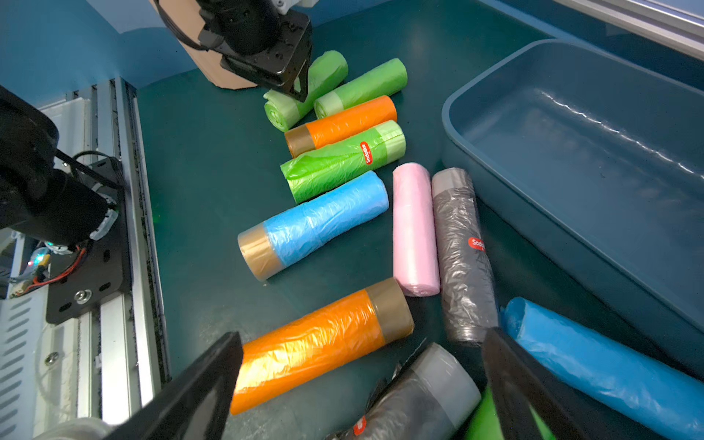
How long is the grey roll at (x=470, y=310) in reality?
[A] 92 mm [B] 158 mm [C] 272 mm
B
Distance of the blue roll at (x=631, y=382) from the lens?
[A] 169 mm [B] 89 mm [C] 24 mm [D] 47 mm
A
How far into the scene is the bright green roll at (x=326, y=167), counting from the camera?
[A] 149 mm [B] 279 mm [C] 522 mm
B
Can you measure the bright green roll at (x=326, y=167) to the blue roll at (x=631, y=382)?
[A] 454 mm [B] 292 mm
B
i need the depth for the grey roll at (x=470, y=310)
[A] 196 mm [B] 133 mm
A
